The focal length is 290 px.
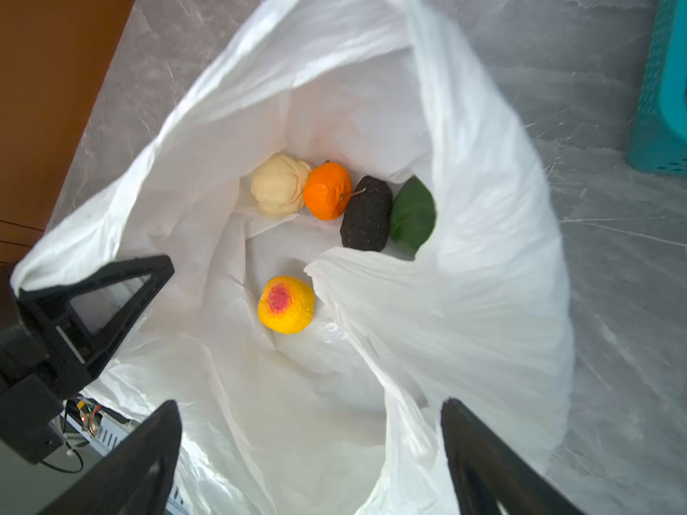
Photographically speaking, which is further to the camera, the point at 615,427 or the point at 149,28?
the point at 149,28

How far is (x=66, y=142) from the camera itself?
0.512 meters

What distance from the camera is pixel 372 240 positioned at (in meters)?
0.307

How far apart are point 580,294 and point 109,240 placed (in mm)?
376

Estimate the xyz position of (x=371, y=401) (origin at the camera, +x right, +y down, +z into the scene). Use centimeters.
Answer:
(2.8, 14.6, 32.4)

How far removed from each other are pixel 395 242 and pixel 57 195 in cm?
67.0

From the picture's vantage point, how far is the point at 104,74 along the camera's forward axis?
1.763 ft

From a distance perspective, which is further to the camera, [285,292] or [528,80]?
[528,80]

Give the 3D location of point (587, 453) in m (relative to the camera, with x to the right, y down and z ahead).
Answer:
(0.210, 0.160, 0.284)

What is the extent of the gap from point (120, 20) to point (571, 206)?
840 mm

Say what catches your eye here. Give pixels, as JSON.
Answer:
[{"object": "plastic bag", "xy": [465, 312]}]

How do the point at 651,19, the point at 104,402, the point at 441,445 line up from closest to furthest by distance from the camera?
1. the point at 441,445
2. the point at 104,402
3. the point at 651,19

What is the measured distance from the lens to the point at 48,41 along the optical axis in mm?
459

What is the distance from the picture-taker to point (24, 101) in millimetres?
447

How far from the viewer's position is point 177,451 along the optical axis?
0.089 m

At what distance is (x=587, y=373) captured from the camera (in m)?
0.293

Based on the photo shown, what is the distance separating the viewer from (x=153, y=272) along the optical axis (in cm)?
18.9

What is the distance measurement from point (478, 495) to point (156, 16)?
78.6 centimetres
